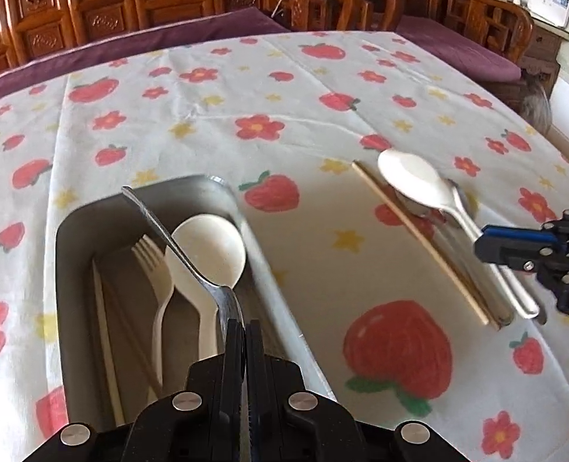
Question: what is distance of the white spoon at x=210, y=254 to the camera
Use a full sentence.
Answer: Looking through the camera, the white spoon at x=210, y=254 is about 9.4 in away.

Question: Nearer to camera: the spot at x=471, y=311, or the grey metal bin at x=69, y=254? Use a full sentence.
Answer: Of the two, the spot at x=471, y=311 and the grey metal bin at x=69, y=254, the one nearest the camera is the grey metal bin at x=69, y=254.

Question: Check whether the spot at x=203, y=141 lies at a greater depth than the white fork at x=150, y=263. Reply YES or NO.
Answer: YES

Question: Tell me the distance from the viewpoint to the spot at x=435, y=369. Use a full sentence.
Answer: The estimated depth of the spot at x=435, y=369 from the camera is 8.5 in.

